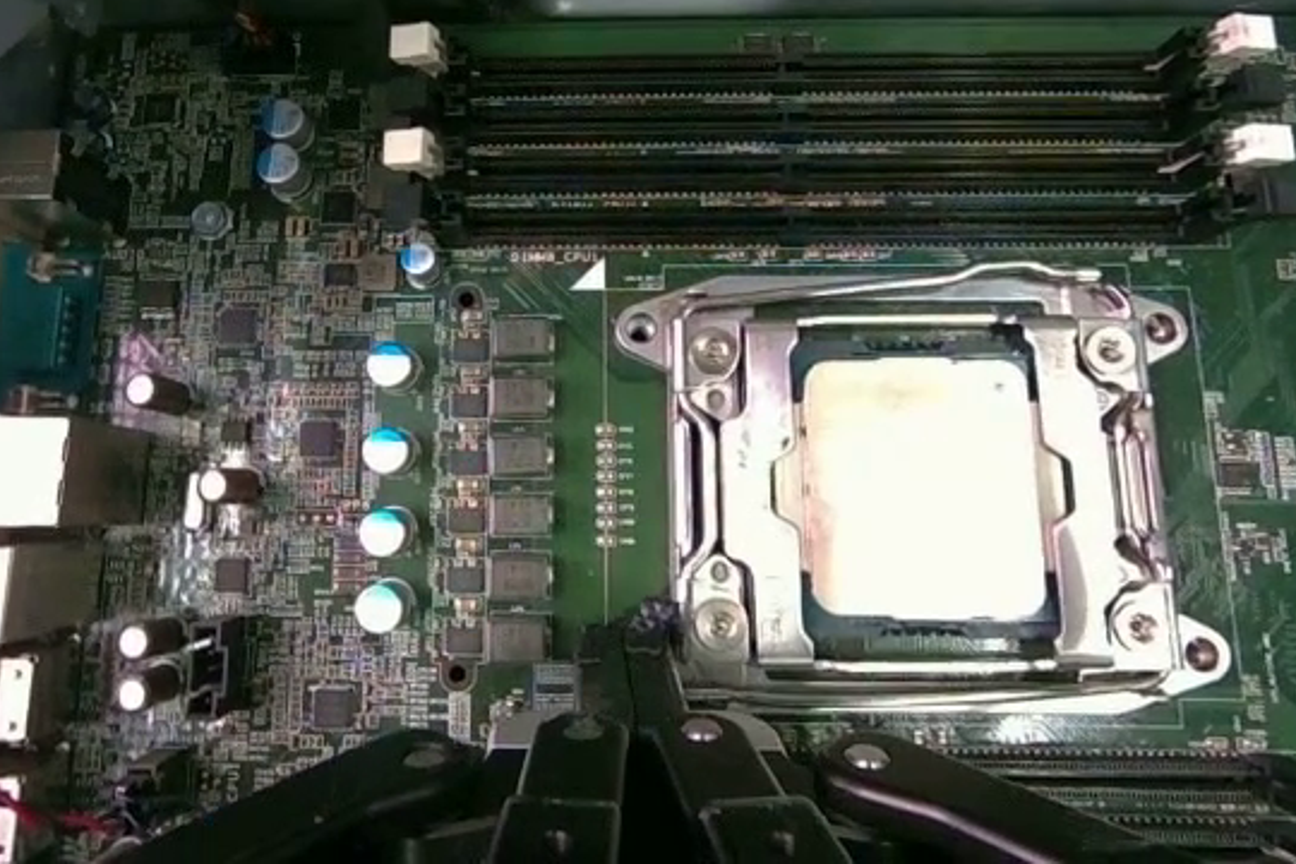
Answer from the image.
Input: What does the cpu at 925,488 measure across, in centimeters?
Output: That'd be about 4.0 cm.
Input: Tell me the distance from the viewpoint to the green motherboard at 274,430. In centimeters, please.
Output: It's roughly 17.5 cm from the lens.
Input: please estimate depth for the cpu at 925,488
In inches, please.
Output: The depth is 6.3 in.
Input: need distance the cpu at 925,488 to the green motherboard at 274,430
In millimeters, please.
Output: Roughly 116 mm in a straight line.
